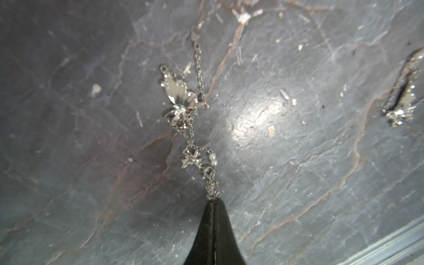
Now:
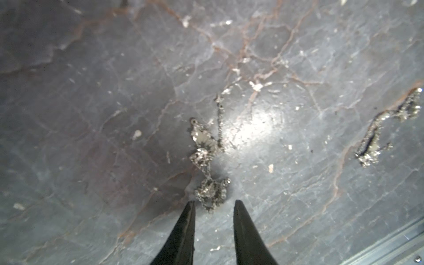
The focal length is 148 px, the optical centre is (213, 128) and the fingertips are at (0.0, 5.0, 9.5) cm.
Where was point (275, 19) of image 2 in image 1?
out of view
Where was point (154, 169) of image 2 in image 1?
[125, 135]
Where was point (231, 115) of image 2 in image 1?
[212, 59]
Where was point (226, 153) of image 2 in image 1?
[212, 112]
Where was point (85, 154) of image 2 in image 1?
[37, 117]
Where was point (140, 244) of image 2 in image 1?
[123, 225]
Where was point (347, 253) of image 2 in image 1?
[373, 236]
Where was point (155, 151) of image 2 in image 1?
[122, 111]
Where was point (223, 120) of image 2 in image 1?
[203, 66]
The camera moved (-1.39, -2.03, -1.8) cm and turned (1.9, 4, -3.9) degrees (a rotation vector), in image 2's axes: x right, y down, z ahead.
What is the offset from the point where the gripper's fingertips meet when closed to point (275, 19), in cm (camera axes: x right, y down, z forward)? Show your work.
Match in image 1: out of view, so can't triangulate
Depth ≈ 7.8 cm
Right of the camera ≈ 3.2 cm
Down from the camera ≈ -5.3 cm
Offset = (right, down, depth) − fingertips = (3.2, -5.3, 7.8) − (0.0, 5.0, 9.5) = (3.2, -10.3, -1.7) cm
Between the fingers? no
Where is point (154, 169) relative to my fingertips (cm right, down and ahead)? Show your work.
Match in image 1: (125, 135)
Lens distortion: small
Without the rotation = (125, 135) rotated by (-1.9, -4, 3.9) degrees = (110, 134)
Parallax in x = 110 − 154 = -44 px
Pixels from centre = 110 − 213 = -103 px
Depth = (focal length × move right − pixels from centre × move ahead) / parallax = (148 × (-1.39) − (-103) × (-1.8)) / (-44) = (-205.72 − 185.4) / (-44) = -391.12 / (-44) = 8.9 cm
Right of the camera ≈ -3.5 cm
Down from the camera ≈ 2.3 cm
Offset = (right, down, depth) − fingertips = (-3.5, 2.3, 8.9) − (0.0, 5.0, 9.5) = (-3.5, -2.7, -0.6) cm
Between the fingers? no
